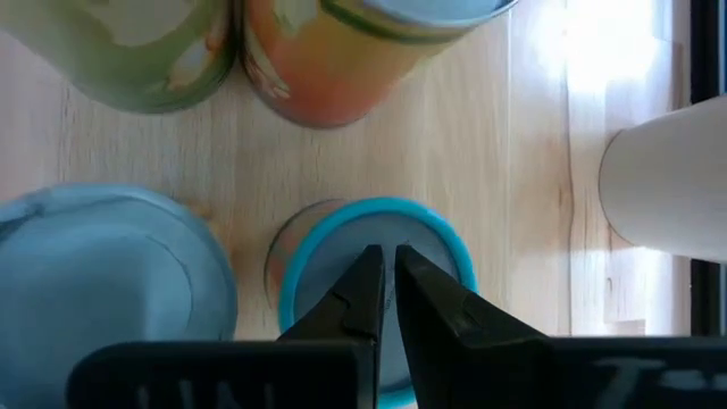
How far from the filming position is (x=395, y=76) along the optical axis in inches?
4.05

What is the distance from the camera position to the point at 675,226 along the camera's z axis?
0.231 m

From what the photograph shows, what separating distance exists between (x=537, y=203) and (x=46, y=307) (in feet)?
0.848

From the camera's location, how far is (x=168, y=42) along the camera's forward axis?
3.67 inches

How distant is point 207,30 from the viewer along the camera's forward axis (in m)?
0.102

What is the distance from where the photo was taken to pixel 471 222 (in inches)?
7.26

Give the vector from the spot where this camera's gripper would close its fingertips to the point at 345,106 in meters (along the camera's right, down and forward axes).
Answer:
(-0.016, -0.052, 0.019)

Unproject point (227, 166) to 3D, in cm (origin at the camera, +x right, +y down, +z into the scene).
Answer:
(-5.4, -1.4, 14.9)

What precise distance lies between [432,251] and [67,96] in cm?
14.1

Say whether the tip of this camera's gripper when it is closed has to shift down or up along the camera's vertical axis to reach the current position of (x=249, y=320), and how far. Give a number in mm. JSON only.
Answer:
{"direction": "down", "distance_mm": 30}

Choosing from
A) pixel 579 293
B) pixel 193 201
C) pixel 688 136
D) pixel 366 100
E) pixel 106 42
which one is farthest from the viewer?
pixel 579 293

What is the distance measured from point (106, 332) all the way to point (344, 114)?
0.099 metres

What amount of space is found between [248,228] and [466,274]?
0.087 m

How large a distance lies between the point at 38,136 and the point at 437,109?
18.4cm

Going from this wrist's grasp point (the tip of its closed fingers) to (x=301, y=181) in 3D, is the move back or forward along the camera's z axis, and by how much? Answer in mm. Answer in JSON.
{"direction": "forward", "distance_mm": 49}

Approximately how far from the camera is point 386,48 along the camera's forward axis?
0.082m

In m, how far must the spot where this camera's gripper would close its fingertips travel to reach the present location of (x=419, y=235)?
0.013

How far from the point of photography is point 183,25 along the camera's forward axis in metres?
0.090

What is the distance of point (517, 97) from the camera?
250 mm

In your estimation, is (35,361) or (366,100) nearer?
(35,361)

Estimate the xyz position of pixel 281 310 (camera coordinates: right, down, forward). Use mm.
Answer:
(-22, 30, 101)

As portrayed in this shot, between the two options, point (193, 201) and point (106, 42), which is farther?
point (193, 201)

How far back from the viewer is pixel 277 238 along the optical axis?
0.507ft

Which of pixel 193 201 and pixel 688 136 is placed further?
pixel 688 136

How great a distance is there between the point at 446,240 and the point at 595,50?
9.88 inches

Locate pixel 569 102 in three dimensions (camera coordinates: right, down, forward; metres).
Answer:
(0.150, -0.072, 0.265)

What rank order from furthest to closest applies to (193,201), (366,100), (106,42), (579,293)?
(579,293) → (193,201) → (366,100) → (106,42)
